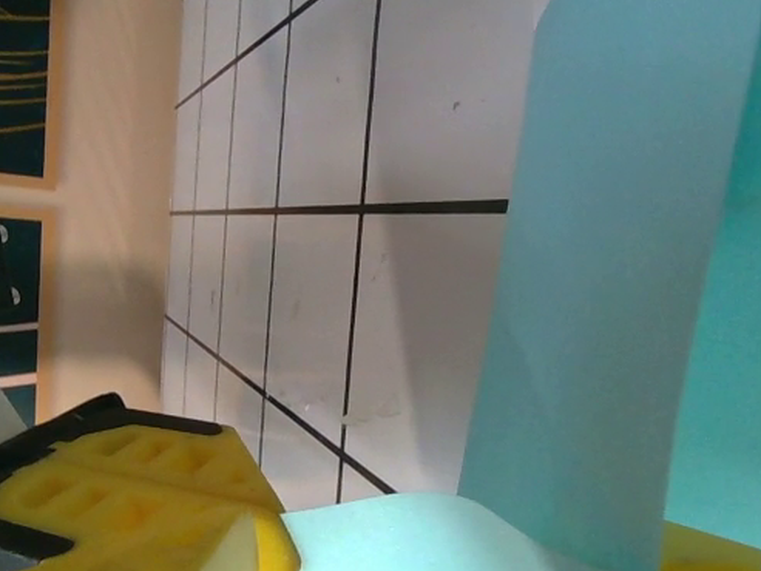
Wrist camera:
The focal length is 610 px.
[request] Going 3.7 cm along the direction the fingers point: short of the teal paper sheet near <658, 79> still? Return a boolean.
[reply] true
[request] How far is the teal paper sheet near <658, 79> displaced sideways from the gripper fingers?
[reply] 5.0 cm to the right
[request] In the tool frame, what's the up-or-down component of the offset to the teal paper sheet near <658, 79> from the tool axis?
[reply] 6.0 cm up
